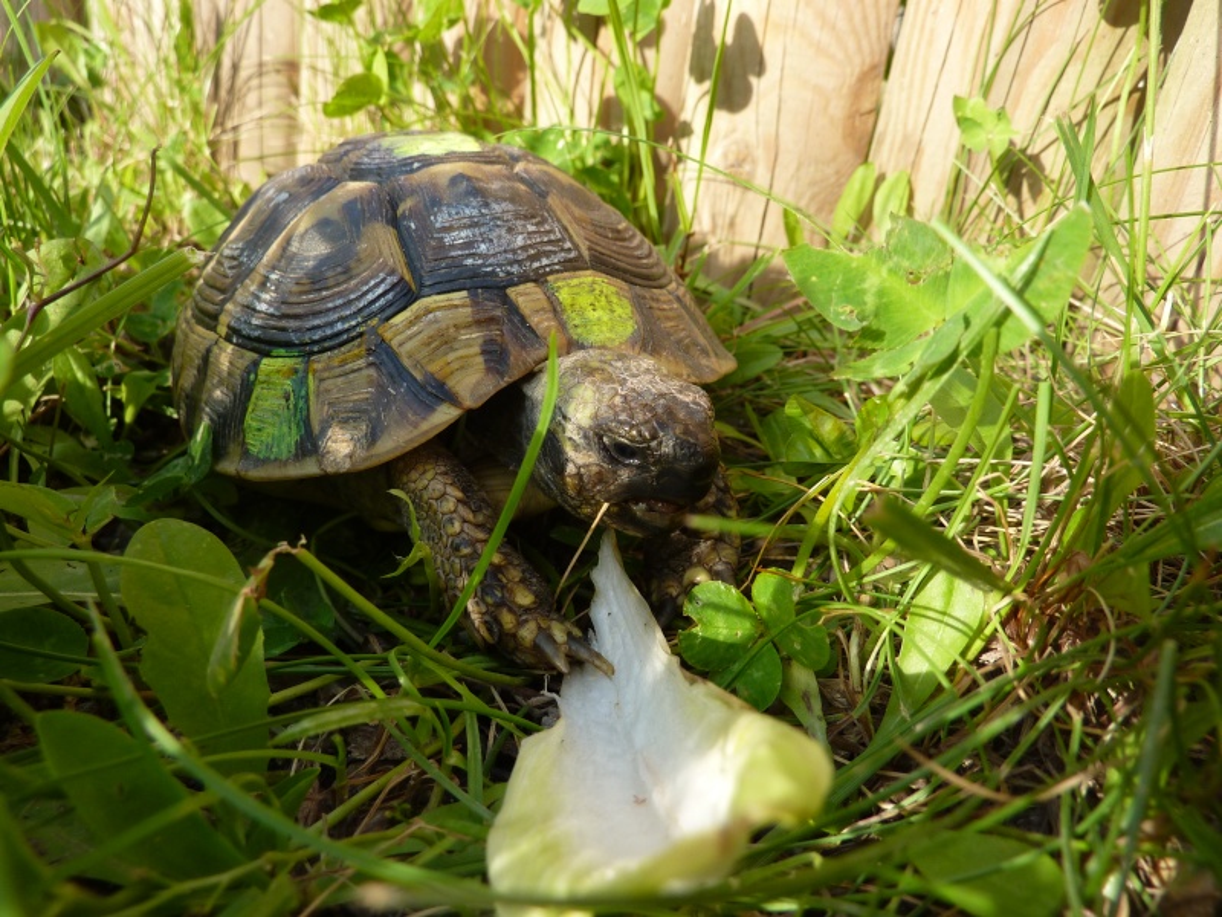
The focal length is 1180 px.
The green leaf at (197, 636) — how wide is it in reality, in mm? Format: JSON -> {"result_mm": 25}
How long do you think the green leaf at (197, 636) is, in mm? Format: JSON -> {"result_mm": 55}
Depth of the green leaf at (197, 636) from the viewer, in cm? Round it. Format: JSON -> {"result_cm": 25}
